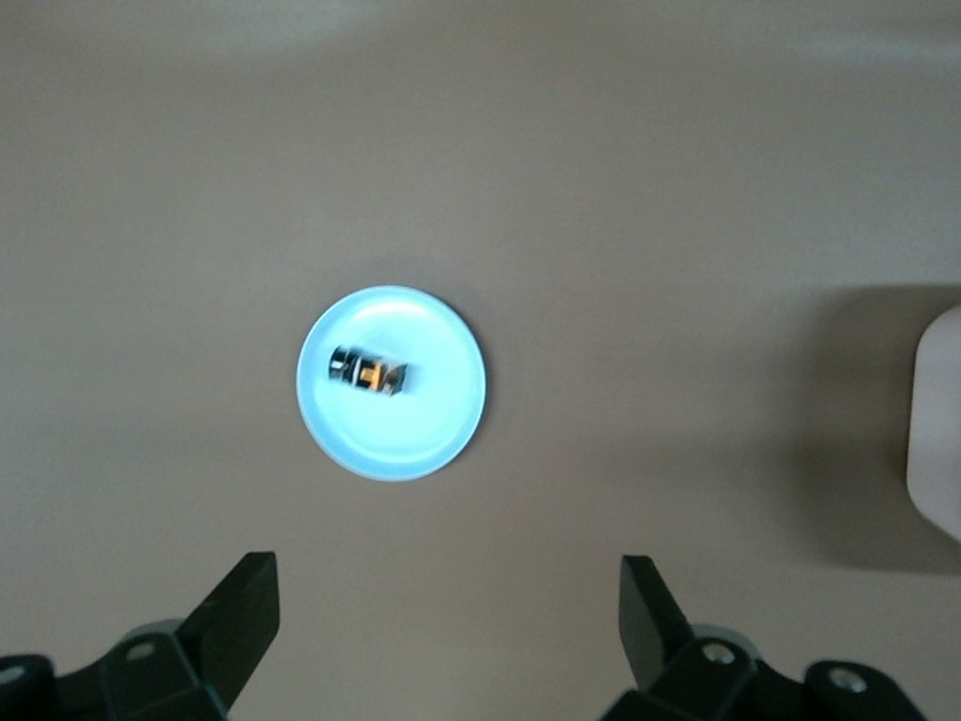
[request] Which of the white box located at 939,428 and the light blue plate located at 398,439 is the camera farther from? Tell me briefly.
[reply] The light blue plate is farther.
[request] how wide the light blue plate located at 398,439 is? (in mm) Roughly is fine. Tell me briefly.
[reply] It measures about 185 mm.
[request] Kindly provide the distance between the white box located at 939,428 and the light blue plate located at 398,439. (in mm) Roughly is fine. Tell me briefly.
[reply] 455 mm or so.
